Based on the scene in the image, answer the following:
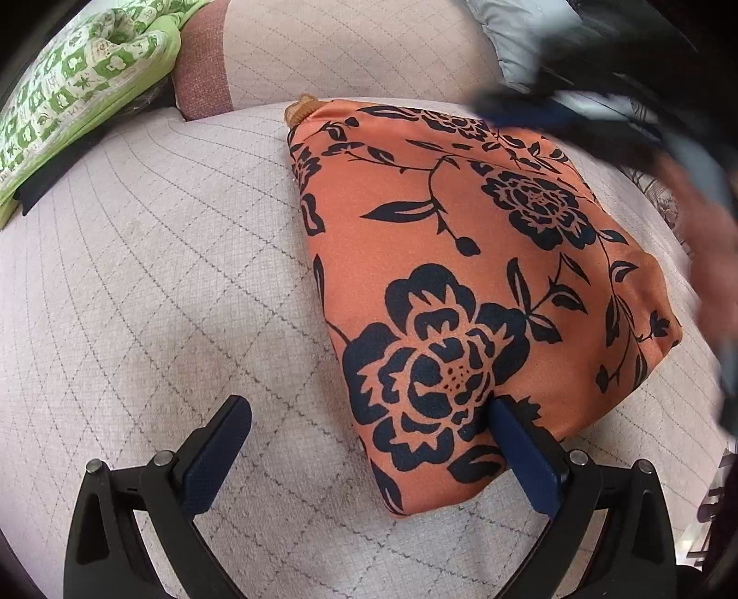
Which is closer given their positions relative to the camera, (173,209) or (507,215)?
(507,215)

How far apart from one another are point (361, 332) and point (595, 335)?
4.38 inches

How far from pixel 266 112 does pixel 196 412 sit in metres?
0.329

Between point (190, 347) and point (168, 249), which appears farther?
point (168, 249)

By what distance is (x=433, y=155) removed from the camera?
5.58 inches

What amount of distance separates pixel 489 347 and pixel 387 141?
0.131 m

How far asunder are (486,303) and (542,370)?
1.46 inches

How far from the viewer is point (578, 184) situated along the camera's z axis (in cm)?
15.4

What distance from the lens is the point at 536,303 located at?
0.106 meters

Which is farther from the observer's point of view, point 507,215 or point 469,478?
point 507,215

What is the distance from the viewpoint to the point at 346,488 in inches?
4.29

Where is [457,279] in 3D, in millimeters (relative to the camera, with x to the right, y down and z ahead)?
(34, -14, 104)

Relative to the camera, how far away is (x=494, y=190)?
0.429 ft

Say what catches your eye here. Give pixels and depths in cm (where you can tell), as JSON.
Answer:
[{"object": "quilted backrest", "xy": [351, 51]}, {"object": "folded orange floral garment", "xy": [461, 258], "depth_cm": 10.8}, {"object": "green patterned cushion", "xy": [79, 91]}]

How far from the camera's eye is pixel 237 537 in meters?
0.091

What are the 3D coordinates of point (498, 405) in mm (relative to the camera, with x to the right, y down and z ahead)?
(46, 31, 90)

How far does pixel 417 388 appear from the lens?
0.299ft

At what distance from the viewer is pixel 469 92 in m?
0.326
